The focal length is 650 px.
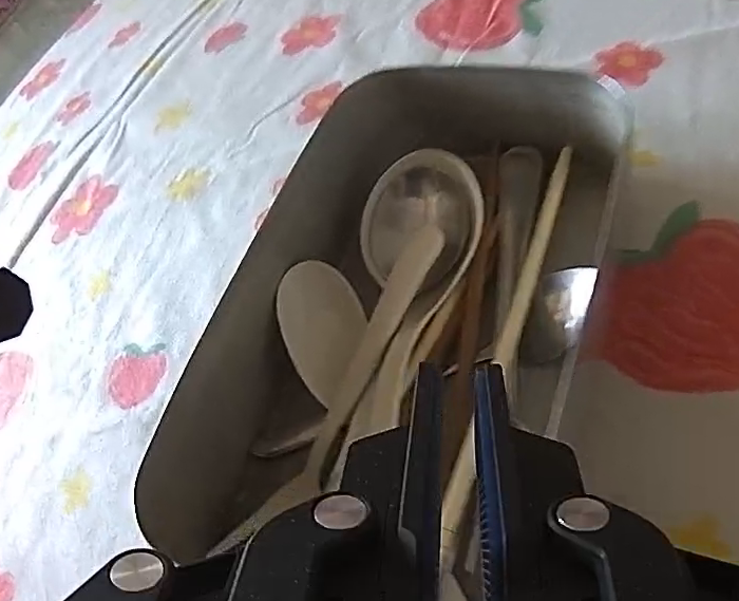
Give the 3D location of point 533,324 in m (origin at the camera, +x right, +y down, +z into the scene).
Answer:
(0.060, 0.010, 0.236)

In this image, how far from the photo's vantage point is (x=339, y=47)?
15.01 inches

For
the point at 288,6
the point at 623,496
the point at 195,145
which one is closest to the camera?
the point at 623,496

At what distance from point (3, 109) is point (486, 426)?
604 mm

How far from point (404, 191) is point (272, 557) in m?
0.200

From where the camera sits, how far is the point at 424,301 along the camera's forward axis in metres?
0.242

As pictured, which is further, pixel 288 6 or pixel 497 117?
pixel 288 6

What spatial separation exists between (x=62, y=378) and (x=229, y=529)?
139 millimetres

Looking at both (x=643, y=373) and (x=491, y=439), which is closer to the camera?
(x=491, y=439)

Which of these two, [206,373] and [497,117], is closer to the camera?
[206,373]

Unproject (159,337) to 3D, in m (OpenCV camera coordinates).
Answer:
(-0.101, 0.019, 0.302)

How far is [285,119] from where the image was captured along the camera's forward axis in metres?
0.358

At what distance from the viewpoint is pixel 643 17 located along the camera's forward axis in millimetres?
308

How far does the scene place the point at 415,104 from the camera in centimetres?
27.1

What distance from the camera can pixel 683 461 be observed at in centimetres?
19.2

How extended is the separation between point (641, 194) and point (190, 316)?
0.210 m

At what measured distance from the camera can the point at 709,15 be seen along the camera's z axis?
0.293 metres

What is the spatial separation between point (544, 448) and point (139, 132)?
1.258ft

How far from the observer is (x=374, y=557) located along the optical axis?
82 millimetres

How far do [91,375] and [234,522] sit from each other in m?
0.122

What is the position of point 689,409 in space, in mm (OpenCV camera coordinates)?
(107, 39, 199)

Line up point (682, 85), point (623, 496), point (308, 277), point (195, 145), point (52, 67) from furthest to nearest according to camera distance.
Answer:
point (52, 67) → point (195, 145) → point (682, 85) → point (308, 277) → point (623, 496)

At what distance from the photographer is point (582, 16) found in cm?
32.5
